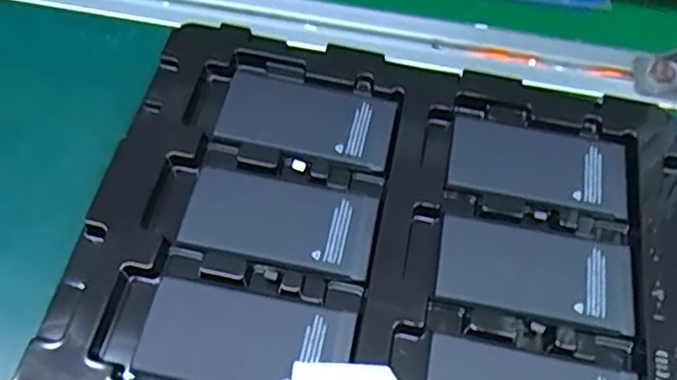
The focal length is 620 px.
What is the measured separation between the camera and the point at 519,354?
0.27m

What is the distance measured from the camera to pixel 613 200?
1.000ft

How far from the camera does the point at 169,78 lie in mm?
327

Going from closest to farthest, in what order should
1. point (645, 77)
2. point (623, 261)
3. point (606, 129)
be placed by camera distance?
1. point (623, 261)
2. point (606, 129)
3. point (645, 77)

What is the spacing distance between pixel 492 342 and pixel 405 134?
0.11 meters

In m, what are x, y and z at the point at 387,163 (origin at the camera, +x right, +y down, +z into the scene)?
(0.024, -0.013, 0.309)

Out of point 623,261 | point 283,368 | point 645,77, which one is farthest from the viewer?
point 645,77

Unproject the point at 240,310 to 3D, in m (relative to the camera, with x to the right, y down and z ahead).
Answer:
(-0.043, 0.053, 0.272)

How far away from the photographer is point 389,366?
259 mm

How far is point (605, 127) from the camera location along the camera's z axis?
321mm

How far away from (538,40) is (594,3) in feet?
0.17

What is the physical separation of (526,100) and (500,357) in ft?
0.46

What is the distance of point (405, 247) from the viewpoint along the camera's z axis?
0.945 ft

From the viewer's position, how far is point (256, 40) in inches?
13.58

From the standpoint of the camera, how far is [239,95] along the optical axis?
1.077ft

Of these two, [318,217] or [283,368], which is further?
[318,217]

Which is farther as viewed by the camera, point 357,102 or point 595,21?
point 595,21

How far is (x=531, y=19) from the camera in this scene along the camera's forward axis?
0.41 meters

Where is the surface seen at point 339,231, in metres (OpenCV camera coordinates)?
(0.001, 0.020, 0.291)

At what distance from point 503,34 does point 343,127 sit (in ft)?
0.48

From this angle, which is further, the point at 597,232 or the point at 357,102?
the point at 357,102

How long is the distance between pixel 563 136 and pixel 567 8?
0.432ft

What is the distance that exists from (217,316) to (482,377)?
0.382ft
